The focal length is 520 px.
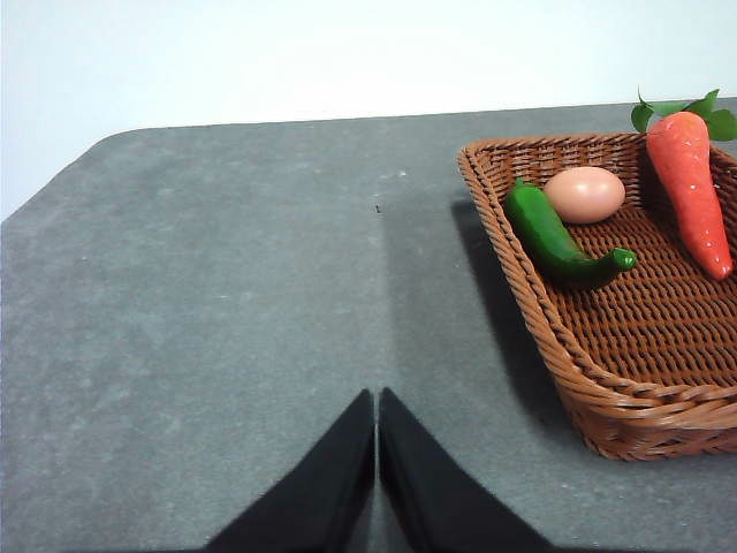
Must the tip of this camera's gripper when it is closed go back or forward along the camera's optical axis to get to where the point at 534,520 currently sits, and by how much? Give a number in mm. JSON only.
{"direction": "forward", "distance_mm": 104}

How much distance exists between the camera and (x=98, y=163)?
633mm

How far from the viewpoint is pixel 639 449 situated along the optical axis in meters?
0.23

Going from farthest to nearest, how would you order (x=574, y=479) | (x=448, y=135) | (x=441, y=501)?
(x=448, y=135) > (x=574, y=479) > (x=441, y=501)

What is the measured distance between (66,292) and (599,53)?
2.249ft

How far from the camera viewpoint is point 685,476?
0.24 metres

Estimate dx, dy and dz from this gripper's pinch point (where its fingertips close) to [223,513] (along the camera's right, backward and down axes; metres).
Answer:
(-0.070, -0.114, 0.077)

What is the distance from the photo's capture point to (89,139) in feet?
2.39

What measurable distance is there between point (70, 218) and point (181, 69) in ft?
0.93

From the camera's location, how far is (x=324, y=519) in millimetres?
72

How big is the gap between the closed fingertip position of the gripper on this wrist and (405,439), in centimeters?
3.0

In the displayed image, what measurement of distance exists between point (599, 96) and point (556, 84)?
0.07 m

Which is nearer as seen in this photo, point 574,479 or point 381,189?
point 574,479

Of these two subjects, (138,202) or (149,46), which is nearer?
(138,202)

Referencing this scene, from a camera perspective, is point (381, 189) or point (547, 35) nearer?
point (381, 189)

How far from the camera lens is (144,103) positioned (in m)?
0.71

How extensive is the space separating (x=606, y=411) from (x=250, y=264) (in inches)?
11.56

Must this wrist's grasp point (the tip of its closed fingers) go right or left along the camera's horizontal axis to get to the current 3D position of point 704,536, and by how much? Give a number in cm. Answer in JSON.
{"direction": "right", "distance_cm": 13.4}

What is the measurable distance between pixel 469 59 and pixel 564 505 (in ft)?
2.00

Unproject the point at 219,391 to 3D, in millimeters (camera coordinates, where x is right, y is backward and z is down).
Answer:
(-91, -302, 66)

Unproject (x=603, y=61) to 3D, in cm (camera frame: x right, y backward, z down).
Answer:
(30.4, -70.6, -29.0)

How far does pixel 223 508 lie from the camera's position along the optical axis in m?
0.24

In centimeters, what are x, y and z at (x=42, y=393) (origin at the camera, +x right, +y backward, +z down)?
(-19.6, -30.8, 6.8)

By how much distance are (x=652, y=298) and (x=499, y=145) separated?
0.18 meters

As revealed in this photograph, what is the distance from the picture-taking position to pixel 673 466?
0.24 m

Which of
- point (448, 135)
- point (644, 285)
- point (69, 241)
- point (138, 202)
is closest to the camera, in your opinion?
point (644, 285)

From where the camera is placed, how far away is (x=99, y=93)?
0.70 m
